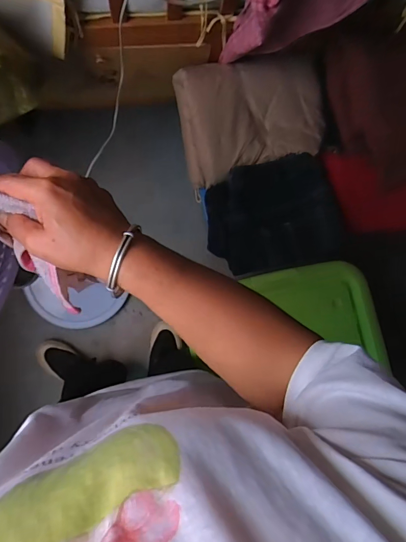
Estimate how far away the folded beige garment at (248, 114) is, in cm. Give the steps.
Opposite edges: (181, 130), (322, 105)
Real size ≈ 34.1 cm
Size in pixels = √((322 − 181)² + (130 − 105)²) = 143 px
Focal length ≈ 390 px
Distance = focal length × real size / size in pixels = 390 × 34.1 / 143 = 93.0 cm
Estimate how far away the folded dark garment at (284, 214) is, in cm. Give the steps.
Opposite edges: (207, 241), (342, 217)
Real size ≈ 32.4 cm
Size in pixels = √((342 − 207)² + (241 − 217)²) = 137 px
Distance = focal length × real size / size in pixels = 390 × 32.4 / 137 = 92.2 cm
